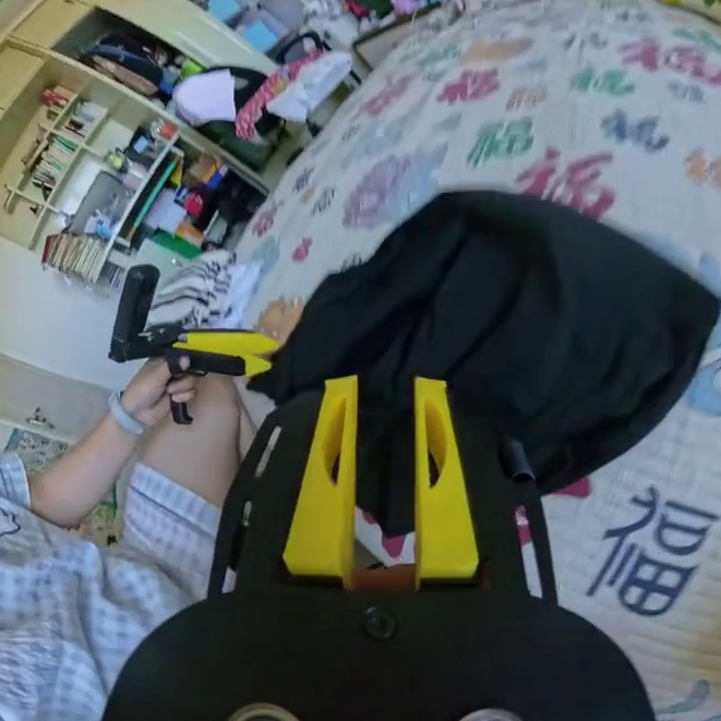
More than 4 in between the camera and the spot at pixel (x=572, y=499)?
yes

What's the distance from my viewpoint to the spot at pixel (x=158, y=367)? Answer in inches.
13.6 in

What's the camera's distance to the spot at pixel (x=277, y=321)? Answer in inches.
20.9 in

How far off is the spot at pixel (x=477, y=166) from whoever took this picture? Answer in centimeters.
35.6 cm

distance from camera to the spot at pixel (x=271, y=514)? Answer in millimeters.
68 mm

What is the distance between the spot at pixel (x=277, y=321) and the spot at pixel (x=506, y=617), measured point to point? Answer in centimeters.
53.5 cm

